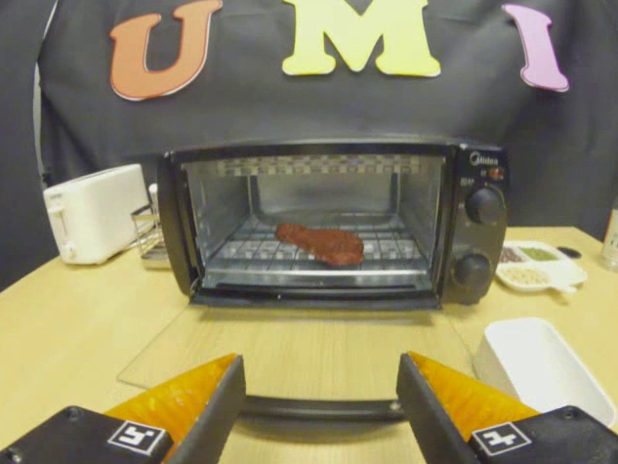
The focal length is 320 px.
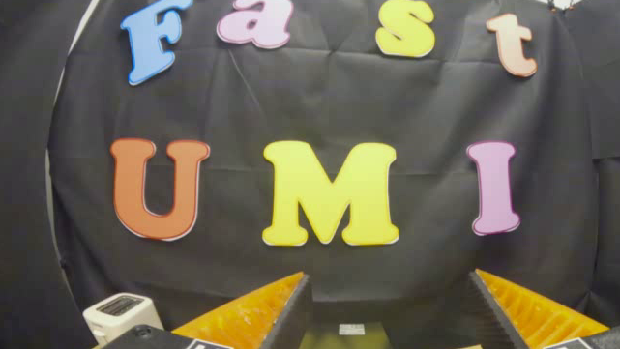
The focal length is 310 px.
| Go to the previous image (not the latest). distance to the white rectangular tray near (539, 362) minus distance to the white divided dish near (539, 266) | -0.18 m |
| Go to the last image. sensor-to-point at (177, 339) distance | 0.08 m |
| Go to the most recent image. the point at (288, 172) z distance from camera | 0.80 m |
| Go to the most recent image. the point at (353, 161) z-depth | 0.80 m |
